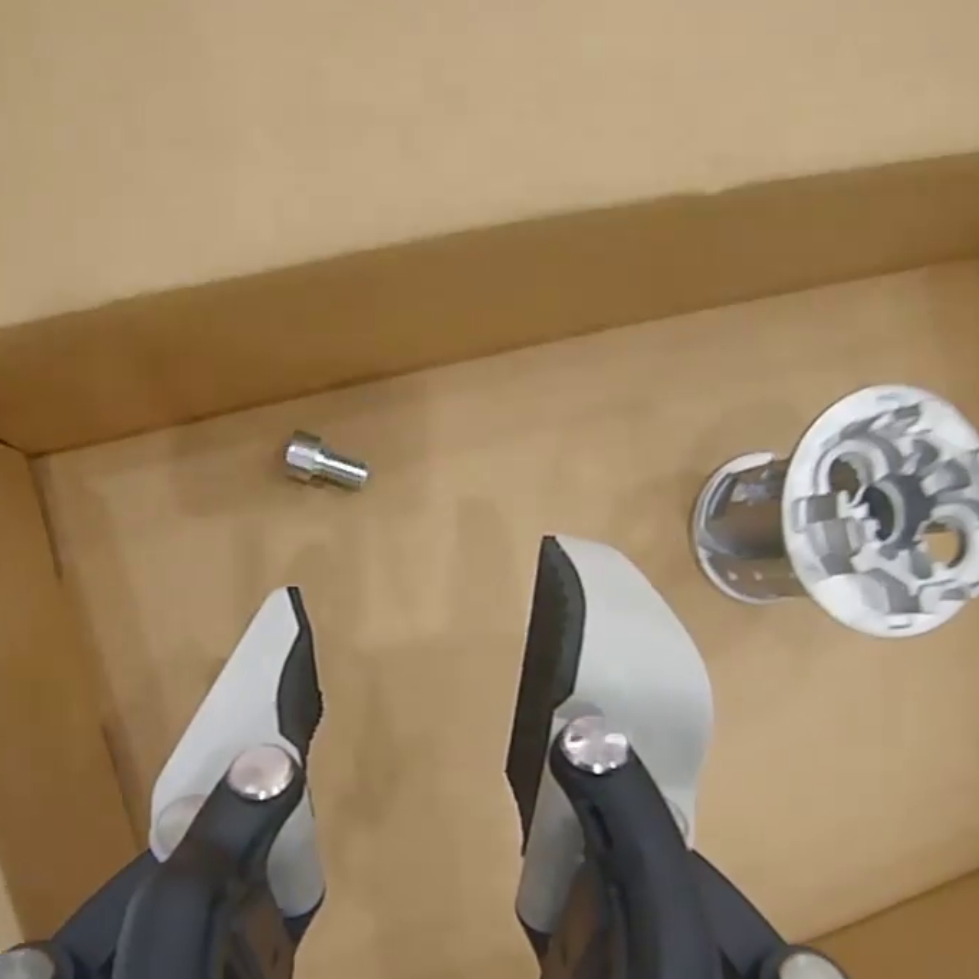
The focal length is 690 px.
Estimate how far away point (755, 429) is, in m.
0.20
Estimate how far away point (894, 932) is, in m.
0.21
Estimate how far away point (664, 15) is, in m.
0.13
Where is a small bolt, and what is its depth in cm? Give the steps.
Position in the image: (304, 454)
Endpoints: (285, 447), (362, 485)
Span in the image = sqrt((362 - 285)**2 + (485 - 447)**2) = 86 px
Real span ~ 2.2 cm
Distance from the camera = focal length * real span / span in the image = 690 * 2.2 / 86 = 17.7 cm
